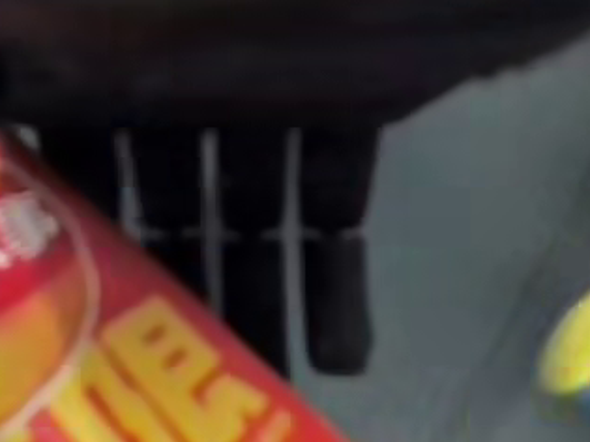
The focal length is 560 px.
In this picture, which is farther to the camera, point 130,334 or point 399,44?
point 130,334

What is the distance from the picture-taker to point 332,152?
0.384ft

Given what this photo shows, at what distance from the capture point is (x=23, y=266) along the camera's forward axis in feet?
0.303

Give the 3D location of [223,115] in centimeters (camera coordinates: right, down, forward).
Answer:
(-1.0, -1.5, 8.0)

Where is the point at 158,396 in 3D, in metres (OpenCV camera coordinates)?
(-0.023, 0.030, 0.093)

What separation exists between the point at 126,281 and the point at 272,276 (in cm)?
4.1

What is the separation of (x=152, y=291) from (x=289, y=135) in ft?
0.140

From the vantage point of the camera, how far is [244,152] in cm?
11.3

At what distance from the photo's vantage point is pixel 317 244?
13.7 cm

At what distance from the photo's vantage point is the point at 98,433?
8.8 cm

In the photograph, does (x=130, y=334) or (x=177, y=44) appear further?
(x=130, y=334)

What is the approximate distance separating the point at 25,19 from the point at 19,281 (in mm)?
53

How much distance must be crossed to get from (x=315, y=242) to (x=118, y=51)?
0.085 meters

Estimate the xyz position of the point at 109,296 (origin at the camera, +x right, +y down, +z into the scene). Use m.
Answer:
(-0.033, 0.014, 0.096)

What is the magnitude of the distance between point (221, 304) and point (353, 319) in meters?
0.031

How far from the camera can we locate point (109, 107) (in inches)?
2.85

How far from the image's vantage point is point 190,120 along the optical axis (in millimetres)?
83

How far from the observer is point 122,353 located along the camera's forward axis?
9.4 cm

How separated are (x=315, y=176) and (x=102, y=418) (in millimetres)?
65

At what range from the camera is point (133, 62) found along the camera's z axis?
61mm
